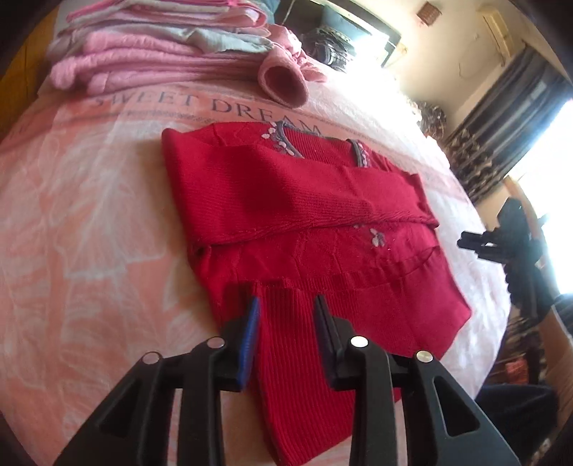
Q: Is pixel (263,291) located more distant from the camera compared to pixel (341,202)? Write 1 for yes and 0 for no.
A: 0
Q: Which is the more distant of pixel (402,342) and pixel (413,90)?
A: pixel (413,90)
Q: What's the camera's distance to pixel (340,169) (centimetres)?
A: 30.9 centimeters
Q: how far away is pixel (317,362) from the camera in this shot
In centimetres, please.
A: 16.2 centimeters
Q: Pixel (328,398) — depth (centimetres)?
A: 14.8 centimeters
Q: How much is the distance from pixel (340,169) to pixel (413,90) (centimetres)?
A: 239.9 centimeters
